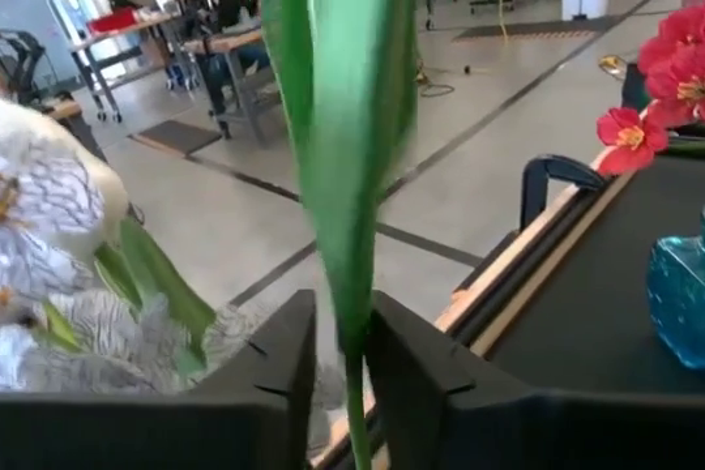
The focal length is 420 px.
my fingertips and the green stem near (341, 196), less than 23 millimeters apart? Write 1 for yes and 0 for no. 0
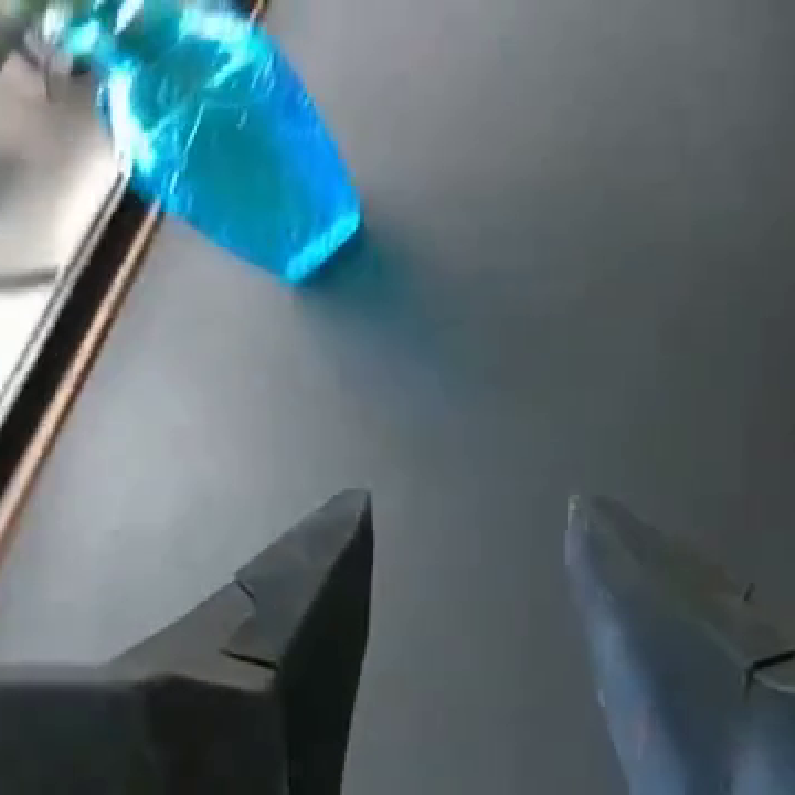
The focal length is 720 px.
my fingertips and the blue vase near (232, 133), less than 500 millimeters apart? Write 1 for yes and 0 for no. 1
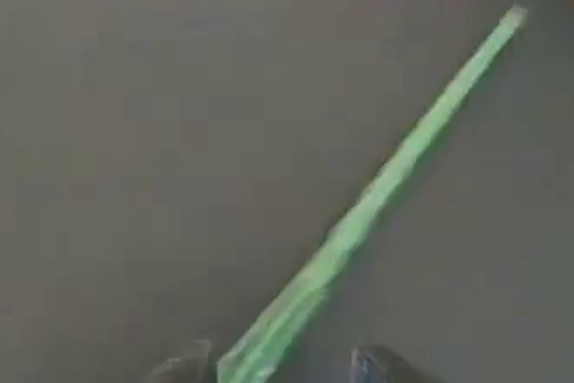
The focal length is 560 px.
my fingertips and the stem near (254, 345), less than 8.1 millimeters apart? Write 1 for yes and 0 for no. 0
